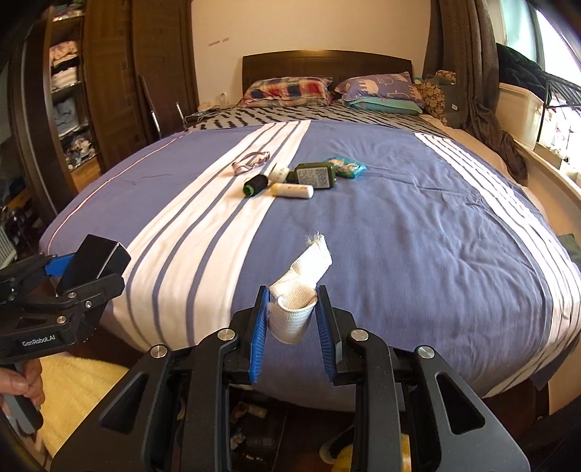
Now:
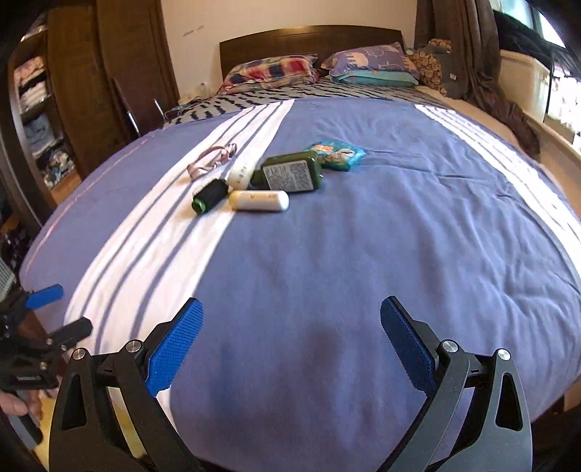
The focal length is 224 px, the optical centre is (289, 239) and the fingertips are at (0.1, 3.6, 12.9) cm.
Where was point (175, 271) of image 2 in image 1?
[235, 228]
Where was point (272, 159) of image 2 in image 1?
[303, 165]
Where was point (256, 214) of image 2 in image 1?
[290, 199]
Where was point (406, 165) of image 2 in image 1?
[396, 179]
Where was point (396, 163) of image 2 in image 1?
[389, 177]
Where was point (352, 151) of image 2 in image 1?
[357, 165]
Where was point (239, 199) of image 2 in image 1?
[279, 189]
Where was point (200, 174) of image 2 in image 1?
[242, 171]
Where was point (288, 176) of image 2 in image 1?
[313, 177]
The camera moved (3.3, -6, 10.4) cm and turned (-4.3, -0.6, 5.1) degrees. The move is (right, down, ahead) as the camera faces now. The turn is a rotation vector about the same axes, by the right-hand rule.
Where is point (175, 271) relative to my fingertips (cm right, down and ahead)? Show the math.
Match in image 1: (235, 228)
Lens distortion: too large to triangulate
Estimated depth ≈ 18.3 cm
Right of the camera ≈ -10.4 cm
Down from the camera ≈ 3.0 cm
Offset = (right, down, depth) − fingertips = (-10.4, 3.0, 18.3) − (0.1, 3.6, 12.9) = (-10.5, -0.6, 5.4) cm
If I closed now, would that point be between the fingertips? no
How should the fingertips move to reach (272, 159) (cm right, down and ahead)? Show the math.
Match in image 1: (303, 165)
Lens distortion: small
Without the rotation = (303, 165) rotated by (4.3, 0.6, -5.1) degrees = (298, 145)
Shift in x = 298 − 272 = 26 px
Pixels from centre = 298 − 289 = 9 px
Depth = (focal length × move right − pixels from centre × move ahead) / shift = (224 × 3.3 − 9 × 10.4) / 26 = (739.2 − 93.6) / 26 = 645.6 / 26 = 24.8 cm
Right of the camera ≈ -2.0 cm
Down from the camera ≈ -9.2 cm
Offset = (right, down, depth) − fingertips = (-2.0, -9.2, 24.8) − (0.1, 3.6, 12.9) = (-2.1, -12.8, 11.9) cm
If I closed now, would that point be between the fingertips? no
